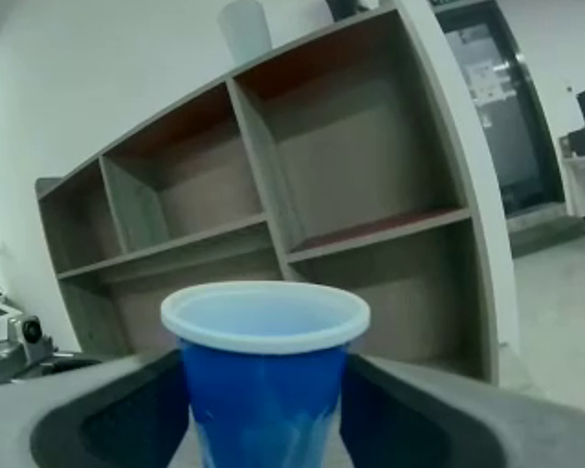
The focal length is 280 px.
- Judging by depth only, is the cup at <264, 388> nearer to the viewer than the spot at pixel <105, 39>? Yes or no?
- Yes
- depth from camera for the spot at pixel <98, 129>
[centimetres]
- 60.4 centimetres
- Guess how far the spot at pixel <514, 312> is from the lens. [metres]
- 0.425 metres
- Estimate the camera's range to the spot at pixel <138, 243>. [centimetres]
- 50.2 centimetres
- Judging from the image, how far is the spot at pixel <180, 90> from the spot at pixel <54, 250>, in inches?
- 20.4 inches
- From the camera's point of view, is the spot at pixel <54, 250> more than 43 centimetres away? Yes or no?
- Yes
